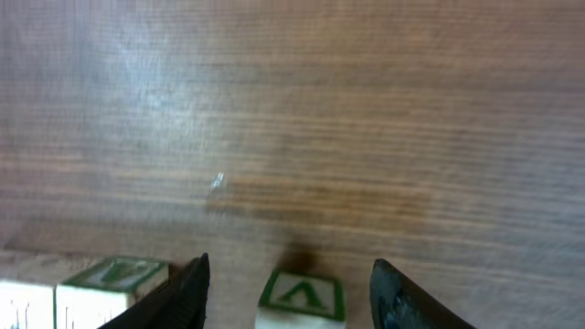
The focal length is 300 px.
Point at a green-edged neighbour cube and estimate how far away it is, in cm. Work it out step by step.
Location: (302, 302)
Edge pixels: (260, 299), (343, 299)
Apparent size = 343 − 260 = 83 px
Physical size ≈ 3.0 cm
Distance = focal length × physical size ÷ apparent size = 300 × 3.0 ÷ 83 = 10.8 cm
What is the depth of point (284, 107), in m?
0.122
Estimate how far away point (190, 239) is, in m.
0.130
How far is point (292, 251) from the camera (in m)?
0.125
